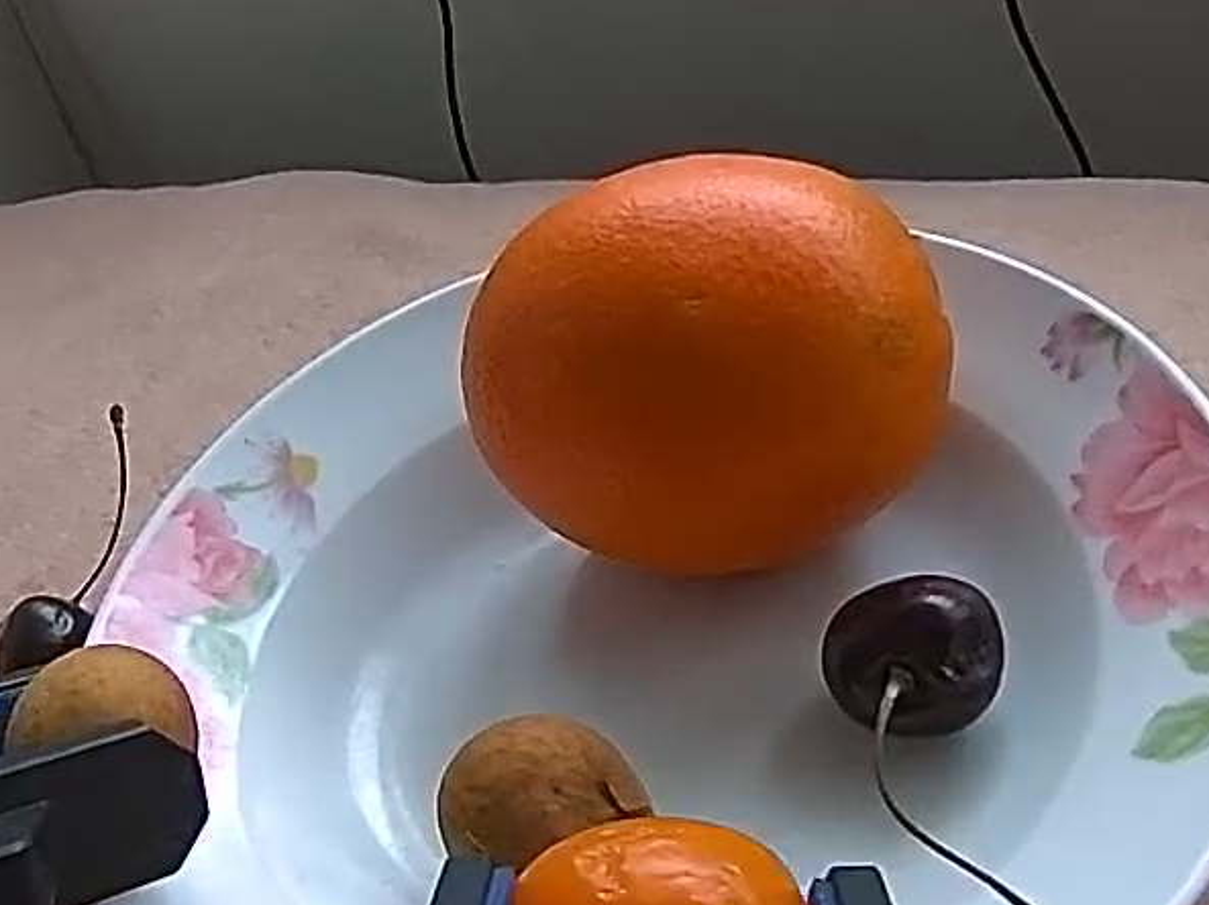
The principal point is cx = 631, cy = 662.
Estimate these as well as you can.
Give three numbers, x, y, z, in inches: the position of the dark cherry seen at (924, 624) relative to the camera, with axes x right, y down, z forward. (1.5, 0.2, 6.6)
